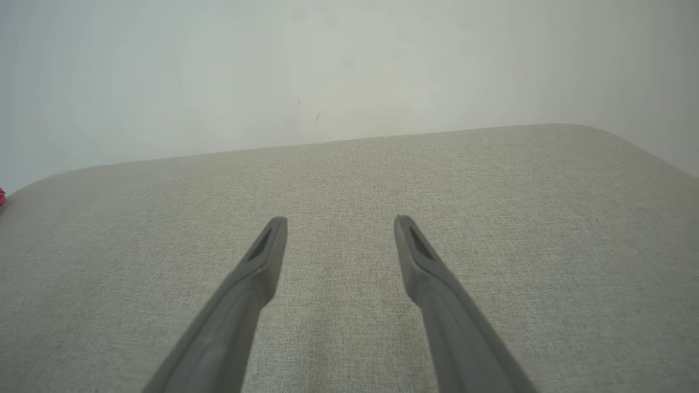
I want to know how far the point at 331,379 is from the camera. Tell me briefly.
Approximately 0.149 metres.

depth from camera for the point at 54,119
Tell me briefly.
The depth is 0.604 metres.

Checking: how far is the point at 90,116 from my camera right now? Tell me briefly.
Around 0.594 metres.

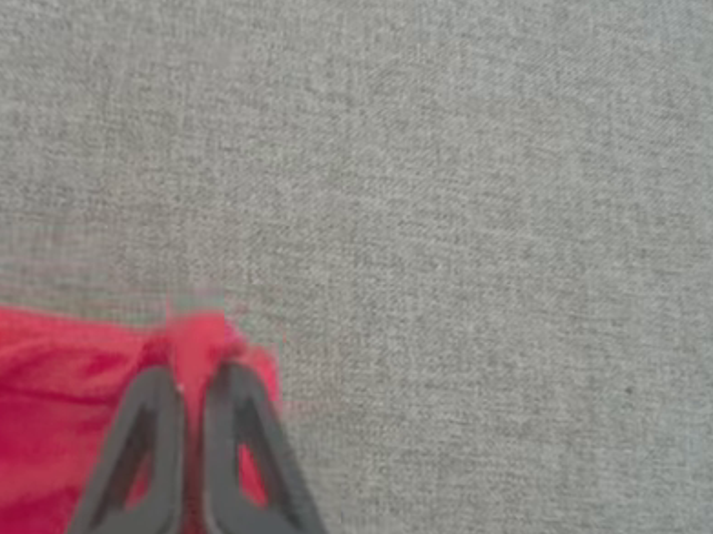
I want to know how far the point at 673,452 is from the camera. Tell me briefly.
Approximately 0.184 metres.

depth from camera for the point at 681,316
Tell me briefly.
The depth is 0.197 metres.

Checking: how far is the point at 551,108 from my camera right now? Tell me briefly.
Around 0.204 metres.

